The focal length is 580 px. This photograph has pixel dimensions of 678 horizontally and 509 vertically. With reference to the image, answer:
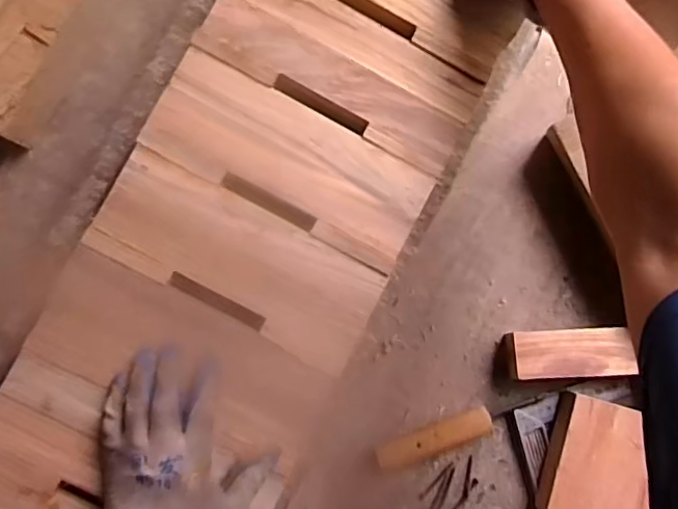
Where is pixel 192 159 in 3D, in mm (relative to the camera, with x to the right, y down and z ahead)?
(-130, -84, 527)

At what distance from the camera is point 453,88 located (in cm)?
53.6

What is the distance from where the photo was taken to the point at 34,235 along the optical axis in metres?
0.606

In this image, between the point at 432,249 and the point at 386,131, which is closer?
the point at 386,131

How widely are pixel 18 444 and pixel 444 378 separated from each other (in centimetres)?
39.9

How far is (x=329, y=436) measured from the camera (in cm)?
61.8

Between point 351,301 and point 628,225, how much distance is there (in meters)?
0.250

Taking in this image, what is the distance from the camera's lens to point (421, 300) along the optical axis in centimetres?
61.8

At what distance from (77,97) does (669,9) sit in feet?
4.663

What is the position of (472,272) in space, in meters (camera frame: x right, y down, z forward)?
(0.146, 0.020, 0.630)

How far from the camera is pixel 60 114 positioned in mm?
603

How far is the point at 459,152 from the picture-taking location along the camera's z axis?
0.579 metres

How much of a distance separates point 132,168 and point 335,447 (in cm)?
34.5

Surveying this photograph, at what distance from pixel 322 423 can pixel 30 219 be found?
1.183ft

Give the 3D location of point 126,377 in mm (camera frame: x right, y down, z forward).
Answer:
(-178, 103, 501)

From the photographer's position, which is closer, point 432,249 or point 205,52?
point 205,52

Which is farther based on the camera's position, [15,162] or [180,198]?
[15,162]

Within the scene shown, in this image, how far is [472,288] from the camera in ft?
2.062

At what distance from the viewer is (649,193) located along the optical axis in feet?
1.143

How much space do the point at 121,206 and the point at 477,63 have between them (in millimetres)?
346

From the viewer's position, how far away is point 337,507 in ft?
2.033
